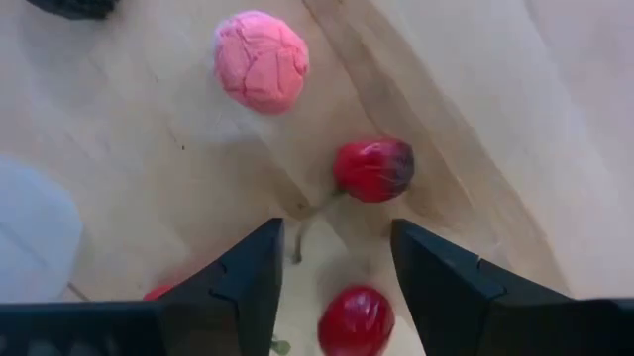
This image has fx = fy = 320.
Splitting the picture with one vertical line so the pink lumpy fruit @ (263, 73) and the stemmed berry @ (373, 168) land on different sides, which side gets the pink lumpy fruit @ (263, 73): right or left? left
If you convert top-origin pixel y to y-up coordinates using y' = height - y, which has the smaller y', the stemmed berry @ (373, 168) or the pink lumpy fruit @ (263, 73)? the stemmed berry
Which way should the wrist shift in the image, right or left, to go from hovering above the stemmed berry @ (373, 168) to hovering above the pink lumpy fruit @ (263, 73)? left
